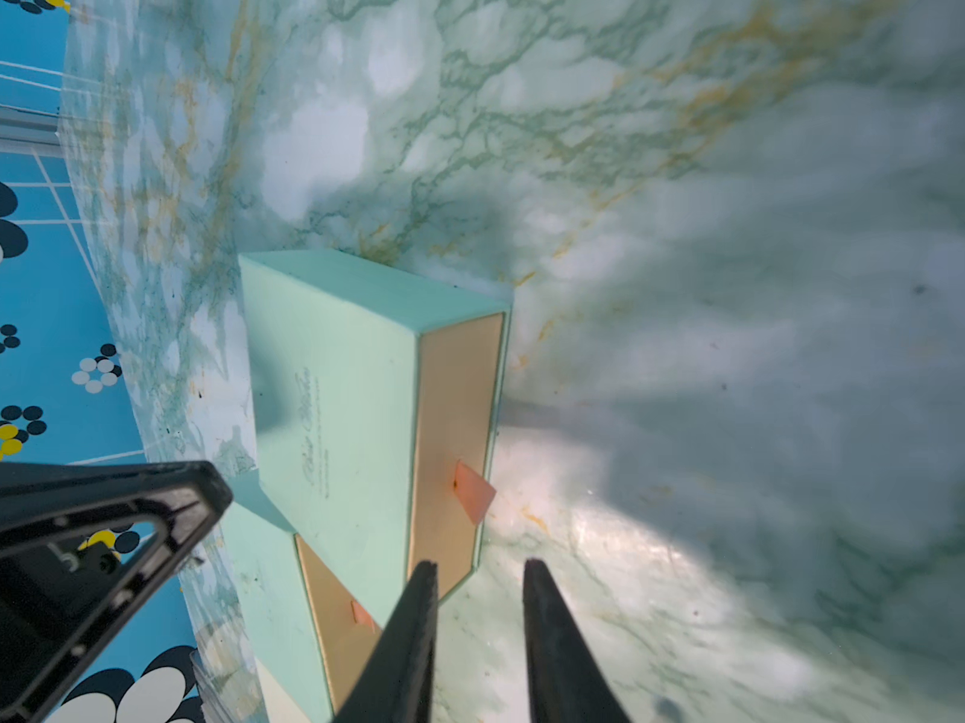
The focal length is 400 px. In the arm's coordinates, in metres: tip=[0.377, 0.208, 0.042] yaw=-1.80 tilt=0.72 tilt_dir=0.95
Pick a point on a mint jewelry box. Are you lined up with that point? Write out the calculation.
Mint jewelry box: at (375, 347)
Spot straight below the gripper: (539, 520)
Error right in the picture: about -0.025 m
Error up in the picture: about 0.051 m
Picture right, in the arm's axes = (cos(yaw), sin(yaw)) = (cos(-1.80), sin(-1.80)) = (-0.227, -0.974)
Picture up, in the arm's axes = (-sin(yaw), cos(yaw)) = (0.974, -0.227)
Move = error right * picture right + error up * picture up = -0.025 * (-0.227, -0.974) + 0.051 * (0.974, -0.227) = (0.055, 0.013) m
Goal = tip + move = (0.377, 0.208) + (0.055, 0.013) = (0.432, 0.221) m
Distance to move = sqrt(0.055^2 + 0.013^2) = 0.057 m
Lined up (within 0.02 m)? 0.057 >= 0.02, so no
